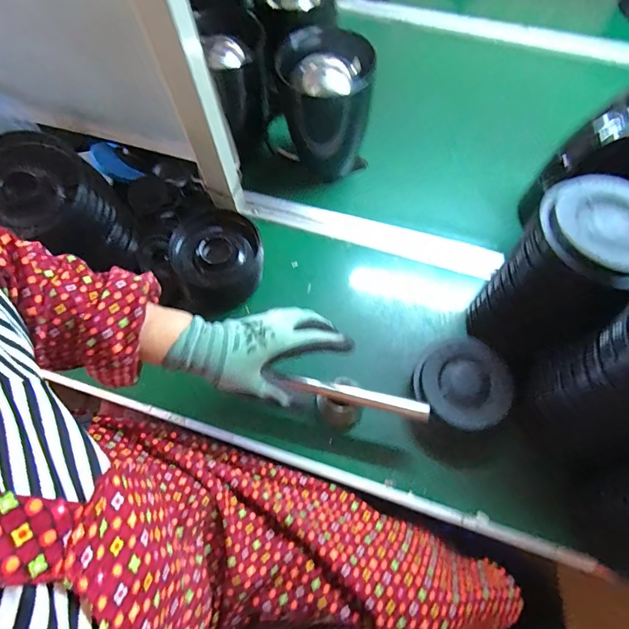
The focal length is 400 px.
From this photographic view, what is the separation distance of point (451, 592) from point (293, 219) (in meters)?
0.53

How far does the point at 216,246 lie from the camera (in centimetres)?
55.2

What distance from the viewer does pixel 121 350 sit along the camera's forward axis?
350 mm

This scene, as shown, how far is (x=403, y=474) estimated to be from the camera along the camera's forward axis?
49.2cm

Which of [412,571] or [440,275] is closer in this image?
[412,571]

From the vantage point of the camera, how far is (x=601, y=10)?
948mm

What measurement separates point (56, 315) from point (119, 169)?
1.281ft

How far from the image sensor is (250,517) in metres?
0.39

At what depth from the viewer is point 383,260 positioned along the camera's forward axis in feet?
2.00

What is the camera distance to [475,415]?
0.47 meters

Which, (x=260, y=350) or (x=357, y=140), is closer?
(x=260, y=350)

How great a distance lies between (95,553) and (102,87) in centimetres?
63.9

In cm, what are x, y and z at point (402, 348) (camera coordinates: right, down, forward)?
(12.2, 4.7, 54.8)

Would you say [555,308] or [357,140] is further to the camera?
[357,140]

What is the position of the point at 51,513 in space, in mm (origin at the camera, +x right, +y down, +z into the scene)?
(-123, 93, 185)

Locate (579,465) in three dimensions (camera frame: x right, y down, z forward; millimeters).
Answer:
(282, 161, 421)

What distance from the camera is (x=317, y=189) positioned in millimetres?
706

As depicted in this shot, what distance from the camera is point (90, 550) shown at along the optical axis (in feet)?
0.66

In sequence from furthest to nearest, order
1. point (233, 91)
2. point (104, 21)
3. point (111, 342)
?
1. point (233, 91)
2. point (104, 21)
3. point (111, 342)

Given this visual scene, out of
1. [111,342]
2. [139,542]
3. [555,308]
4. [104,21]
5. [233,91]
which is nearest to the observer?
[139,542]

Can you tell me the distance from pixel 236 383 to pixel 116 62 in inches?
19.23

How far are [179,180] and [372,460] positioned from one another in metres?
0.52

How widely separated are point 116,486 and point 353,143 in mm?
546
